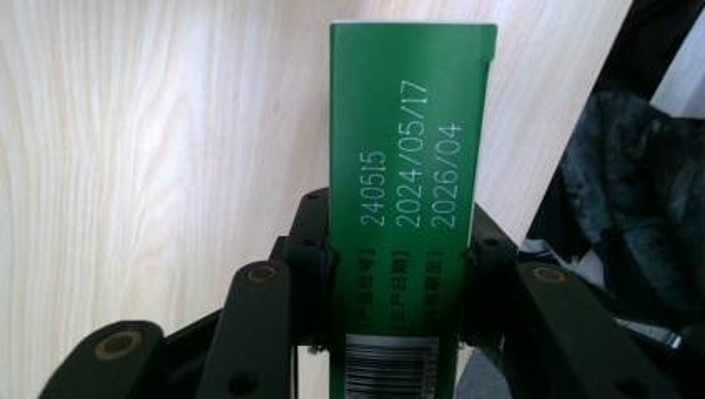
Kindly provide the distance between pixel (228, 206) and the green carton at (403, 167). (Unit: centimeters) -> 19.7 cm
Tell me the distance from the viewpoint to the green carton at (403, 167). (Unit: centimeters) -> 7.3 cm
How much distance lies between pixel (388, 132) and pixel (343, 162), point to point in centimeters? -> 1.1 cm
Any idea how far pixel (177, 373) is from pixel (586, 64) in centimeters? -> 24.3 cm
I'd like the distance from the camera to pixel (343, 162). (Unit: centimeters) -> 7.3 cm
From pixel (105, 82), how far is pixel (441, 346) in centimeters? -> 25.1 cm
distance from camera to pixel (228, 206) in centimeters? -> 24.5 cm
